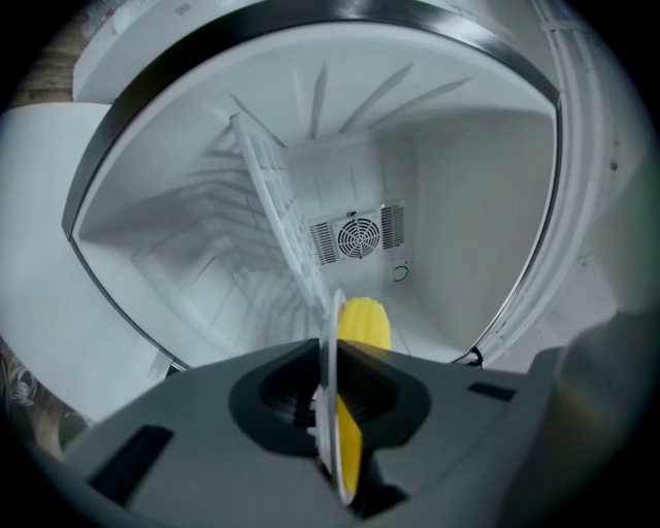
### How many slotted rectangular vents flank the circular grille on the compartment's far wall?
Two vents

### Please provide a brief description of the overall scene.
A gripper is in front of an open white compartment that resembles the inside of a small refrigerator. The compartment contains a white rack and has a ventilation panel on its far wall. A thin, pale, disc-like item and something yellow are at the gripper's jaws.

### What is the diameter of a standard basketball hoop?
A standard basketball hoop has an inner diameter of 18 inches, or about 46 centimetres.

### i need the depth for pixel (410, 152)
Approximately 211 millimetres.

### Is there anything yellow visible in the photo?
Yes, there is.

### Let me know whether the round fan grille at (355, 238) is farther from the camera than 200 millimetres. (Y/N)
Y

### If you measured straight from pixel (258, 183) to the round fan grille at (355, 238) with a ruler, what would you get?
Best guess: 223 millimetres.

